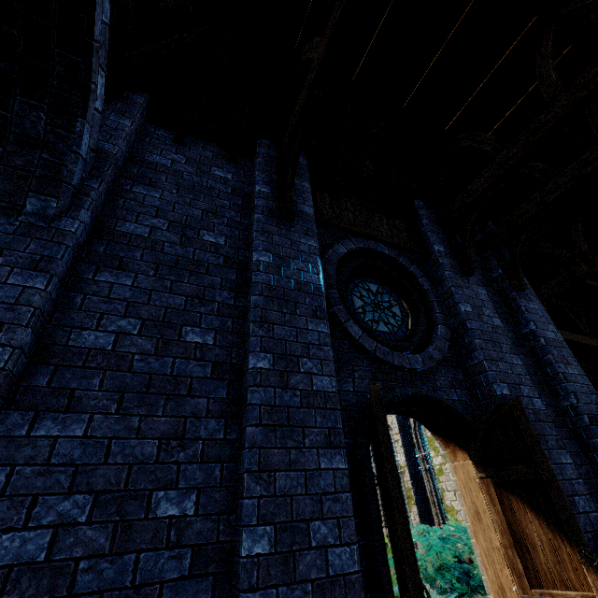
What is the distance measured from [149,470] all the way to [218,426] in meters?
0.65

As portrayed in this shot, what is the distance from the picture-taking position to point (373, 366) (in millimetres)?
4266

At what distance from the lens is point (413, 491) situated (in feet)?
36.8

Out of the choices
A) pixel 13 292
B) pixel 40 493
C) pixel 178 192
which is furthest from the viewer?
pixel 178 192

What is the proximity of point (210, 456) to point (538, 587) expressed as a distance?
3872mm

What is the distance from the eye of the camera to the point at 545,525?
135 inches

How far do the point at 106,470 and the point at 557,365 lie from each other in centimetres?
721

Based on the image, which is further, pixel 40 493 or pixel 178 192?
pixel 178 192

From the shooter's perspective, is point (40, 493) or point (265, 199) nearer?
point (40, 493)

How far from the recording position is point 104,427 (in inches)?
100

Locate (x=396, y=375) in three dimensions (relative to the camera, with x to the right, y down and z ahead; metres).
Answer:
(1.42, 1.11, 4.36)

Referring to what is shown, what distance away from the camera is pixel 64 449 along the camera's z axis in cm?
236

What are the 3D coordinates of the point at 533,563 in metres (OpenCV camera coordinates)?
(2.64, 2.98, 3.37)

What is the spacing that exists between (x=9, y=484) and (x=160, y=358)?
1330 mm

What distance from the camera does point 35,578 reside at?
196cm

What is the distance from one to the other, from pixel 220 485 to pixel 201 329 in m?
1.56

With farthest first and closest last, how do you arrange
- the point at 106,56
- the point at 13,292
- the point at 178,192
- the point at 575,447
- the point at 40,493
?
1. the point at 575,447
2. the point at 178,192
3. the point at 106,56
4. the point at 13,292
5. the point at 40,493

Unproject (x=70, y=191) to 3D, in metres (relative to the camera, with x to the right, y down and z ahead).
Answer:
(-2.44, -1.15, 3.19)

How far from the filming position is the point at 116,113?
4.36 meters

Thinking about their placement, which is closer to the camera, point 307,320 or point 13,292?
point 13,292

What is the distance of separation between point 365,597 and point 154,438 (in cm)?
241

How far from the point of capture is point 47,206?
3.05m

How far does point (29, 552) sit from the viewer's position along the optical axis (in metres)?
2.01
